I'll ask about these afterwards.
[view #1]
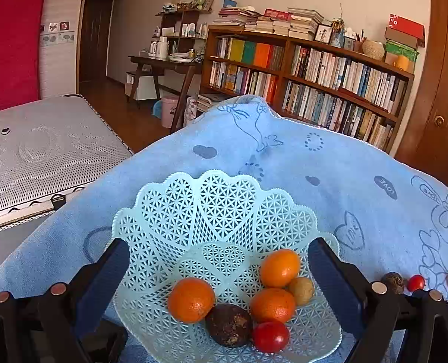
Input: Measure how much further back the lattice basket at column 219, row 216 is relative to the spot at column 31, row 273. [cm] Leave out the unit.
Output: 13.0
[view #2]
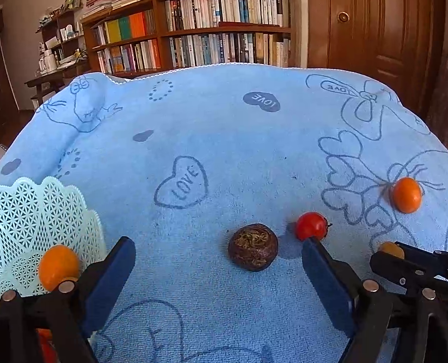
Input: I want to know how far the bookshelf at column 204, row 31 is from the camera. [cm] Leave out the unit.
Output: 109.8
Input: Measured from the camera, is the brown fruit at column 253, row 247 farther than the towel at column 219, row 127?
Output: Nope.
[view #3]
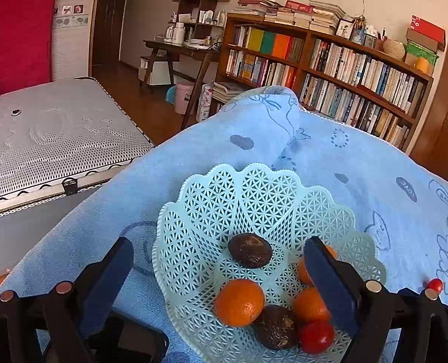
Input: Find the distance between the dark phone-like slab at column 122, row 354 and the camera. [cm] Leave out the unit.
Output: 11.1
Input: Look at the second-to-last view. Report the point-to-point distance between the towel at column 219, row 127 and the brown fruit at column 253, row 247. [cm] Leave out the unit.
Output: 20.6
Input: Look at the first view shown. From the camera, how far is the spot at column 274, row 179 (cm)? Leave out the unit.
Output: 36.3
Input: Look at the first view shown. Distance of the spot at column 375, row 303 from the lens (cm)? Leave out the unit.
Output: 6.0
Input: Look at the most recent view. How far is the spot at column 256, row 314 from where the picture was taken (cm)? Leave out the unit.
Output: 14.1
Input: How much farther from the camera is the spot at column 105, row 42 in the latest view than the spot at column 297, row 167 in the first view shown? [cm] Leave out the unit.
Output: 353.2
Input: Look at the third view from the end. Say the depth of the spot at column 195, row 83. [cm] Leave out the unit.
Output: 211.7
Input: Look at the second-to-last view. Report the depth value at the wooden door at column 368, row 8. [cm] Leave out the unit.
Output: 78.6
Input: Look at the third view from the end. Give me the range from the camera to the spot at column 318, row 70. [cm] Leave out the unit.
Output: 124.1
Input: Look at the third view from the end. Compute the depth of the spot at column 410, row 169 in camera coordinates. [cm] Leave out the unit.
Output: 50.2
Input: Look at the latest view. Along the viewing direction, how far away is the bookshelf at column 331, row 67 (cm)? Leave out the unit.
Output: 121.1
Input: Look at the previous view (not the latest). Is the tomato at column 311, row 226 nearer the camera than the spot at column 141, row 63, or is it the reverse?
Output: tomato at column 311, row 226
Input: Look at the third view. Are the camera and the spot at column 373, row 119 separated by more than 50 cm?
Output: Yep.
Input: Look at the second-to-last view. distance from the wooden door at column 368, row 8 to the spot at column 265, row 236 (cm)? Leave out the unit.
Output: 138.6
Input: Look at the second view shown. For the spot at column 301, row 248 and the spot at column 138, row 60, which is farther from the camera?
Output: spot at column 138, row 60
